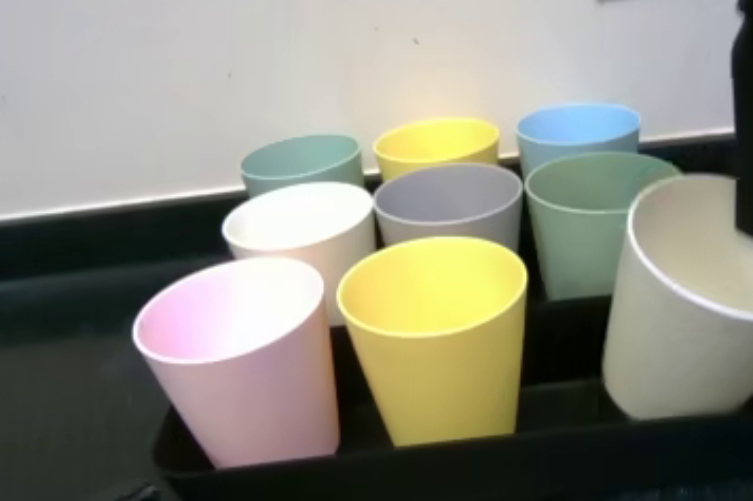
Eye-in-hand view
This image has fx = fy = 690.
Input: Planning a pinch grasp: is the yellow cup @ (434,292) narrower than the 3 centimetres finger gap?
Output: No.
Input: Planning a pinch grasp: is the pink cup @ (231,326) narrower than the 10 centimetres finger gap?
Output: Yes.
